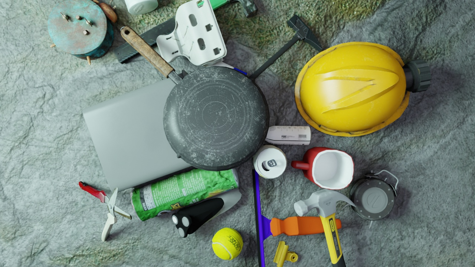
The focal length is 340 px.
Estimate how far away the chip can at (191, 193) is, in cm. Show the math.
Edges: (132, 207), (236, 171)
Real size across the view ≈ 23.4 cm
Apparent size = sqrt((236 - 132)^2 + (207 - 171)^2) = 110 px
Distance = focal length * real size / apparent size = 340 * 23.4 / 110 = 72.3 cm
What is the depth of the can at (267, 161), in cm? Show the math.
Edges: (252, 161), (287, 161)
Real size across the view ≈ 7.0 cm
Apparent size = 287 - 252 = 35 px
Distance = focal length * real size / apparent size = 340 * 7.0 / 35 = 68.0 cm
